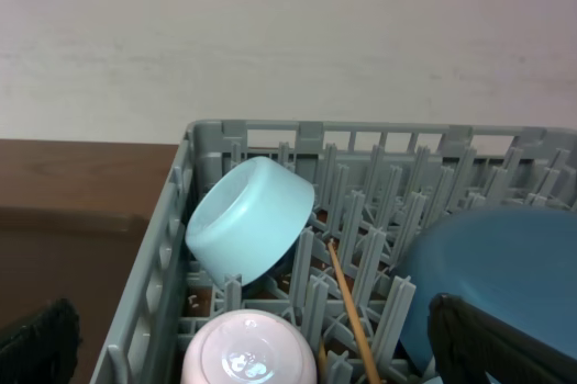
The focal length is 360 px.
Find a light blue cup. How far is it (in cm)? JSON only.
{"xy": [248, 221], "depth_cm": 25.0}
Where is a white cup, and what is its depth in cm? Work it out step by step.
Position in the image: (248, 357)
Endpoints: (187, 352), (311, 352)
Apparent size = 311 - 187 = 124 px
True size: about 5.4 cm
Distance = focal length * true size / apparent size = 360 * 5.4 / 124 = 15.7 cm
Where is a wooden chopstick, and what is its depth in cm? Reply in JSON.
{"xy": [353, 318], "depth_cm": 27.7}
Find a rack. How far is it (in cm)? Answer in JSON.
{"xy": [172, 221], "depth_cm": 28.1}
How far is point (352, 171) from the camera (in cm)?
45.8
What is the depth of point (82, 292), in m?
0.321
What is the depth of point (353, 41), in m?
0.530
